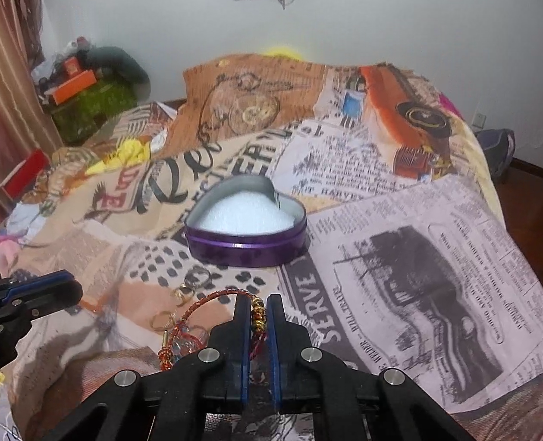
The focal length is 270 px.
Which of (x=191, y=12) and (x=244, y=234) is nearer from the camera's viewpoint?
(x=244, y=234)

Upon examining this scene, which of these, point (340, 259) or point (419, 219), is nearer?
point (340, 259)

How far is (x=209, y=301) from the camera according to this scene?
183 millimetres

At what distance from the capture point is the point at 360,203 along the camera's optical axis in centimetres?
27.0

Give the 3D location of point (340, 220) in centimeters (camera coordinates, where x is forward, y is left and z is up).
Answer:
(25.2, -6.6, 0.0)

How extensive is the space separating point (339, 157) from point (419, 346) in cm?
25.3

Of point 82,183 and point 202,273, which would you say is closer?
point 202,273

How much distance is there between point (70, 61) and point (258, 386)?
172.9 cm

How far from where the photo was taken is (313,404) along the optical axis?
0.061m

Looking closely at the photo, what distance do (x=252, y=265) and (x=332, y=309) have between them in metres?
0.073

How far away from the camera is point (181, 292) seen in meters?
0.194

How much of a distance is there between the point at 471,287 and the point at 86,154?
1148 mm

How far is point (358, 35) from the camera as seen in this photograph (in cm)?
108.4

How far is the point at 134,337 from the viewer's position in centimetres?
15.8

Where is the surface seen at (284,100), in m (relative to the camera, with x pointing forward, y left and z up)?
(0.580, -0.032, 0.282)

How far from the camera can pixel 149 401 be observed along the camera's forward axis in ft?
0.182

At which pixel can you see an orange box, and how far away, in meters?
(74, 80), 1.043 meters

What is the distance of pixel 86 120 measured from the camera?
1.240m
